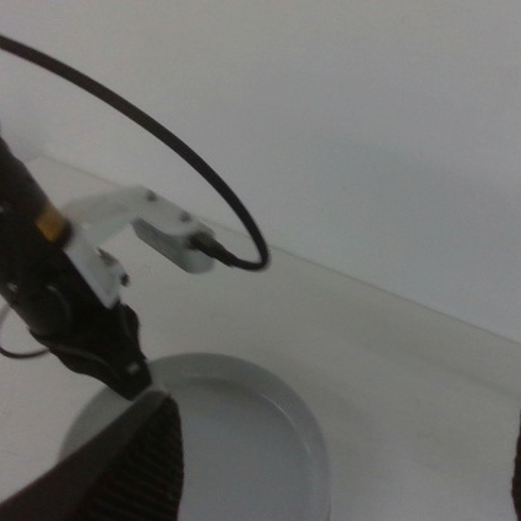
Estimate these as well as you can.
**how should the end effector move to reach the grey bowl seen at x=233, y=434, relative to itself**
Estimate: 78 mm left, 247 mm down and 350 mm forward.

